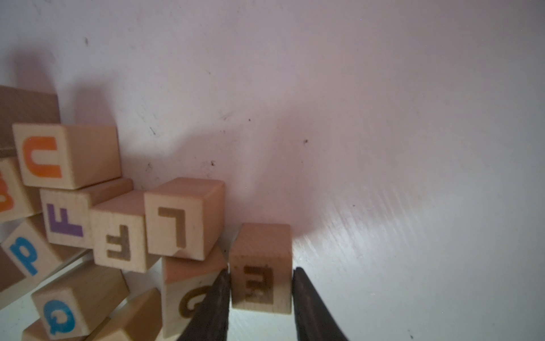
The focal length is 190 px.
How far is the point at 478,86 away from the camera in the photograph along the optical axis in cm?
9.0

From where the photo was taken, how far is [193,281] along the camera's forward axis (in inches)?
3.67

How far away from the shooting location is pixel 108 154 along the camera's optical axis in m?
0.110

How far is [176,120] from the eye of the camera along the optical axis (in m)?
0.110

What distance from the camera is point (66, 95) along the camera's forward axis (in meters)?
0.115

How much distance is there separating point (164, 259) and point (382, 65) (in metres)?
0.142

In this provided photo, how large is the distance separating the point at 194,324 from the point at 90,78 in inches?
5.28

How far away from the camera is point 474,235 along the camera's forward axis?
10.2 centimetres

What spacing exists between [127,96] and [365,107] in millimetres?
133

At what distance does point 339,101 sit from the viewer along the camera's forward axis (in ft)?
0.325

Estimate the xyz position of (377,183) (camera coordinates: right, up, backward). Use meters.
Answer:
(0.061, -0.007, -0.104)

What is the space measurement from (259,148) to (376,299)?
0.363 feet

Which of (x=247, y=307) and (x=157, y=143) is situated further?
(x=157, y=143)

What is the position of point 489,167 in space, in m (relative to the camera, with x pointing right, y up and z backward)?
(0.113, 0.001, -0.096)

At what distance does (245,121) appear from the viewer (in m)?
0.106

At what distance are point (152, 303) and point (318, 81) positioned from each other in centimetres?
16.5

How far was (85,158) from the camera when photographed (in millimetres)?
100

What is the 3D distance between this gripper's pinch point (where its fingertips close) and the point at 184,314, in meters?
0.044

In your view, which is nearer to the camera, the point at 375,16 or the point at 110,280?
the point at 375,16

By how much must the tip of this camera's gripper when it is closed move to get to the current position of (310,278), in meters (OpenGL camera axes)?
(0.028, -0.012, -0.024)

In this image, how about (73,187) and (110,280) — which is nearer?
(73,187)

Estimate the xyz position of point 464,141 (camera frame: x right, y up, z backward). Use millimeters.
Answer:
(100, 14, -95)

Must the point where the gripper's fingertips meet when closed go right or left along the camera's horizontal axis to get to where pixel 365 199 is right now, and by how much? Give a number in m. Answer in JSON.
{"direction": "right", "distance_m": 0.056}

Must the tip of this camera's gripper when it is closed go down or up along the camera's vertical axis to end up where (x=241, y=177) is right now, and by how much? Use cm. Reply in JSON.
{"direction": "up", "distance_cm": 4.7}

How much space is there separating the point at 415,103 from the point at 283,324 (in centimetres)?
14.5
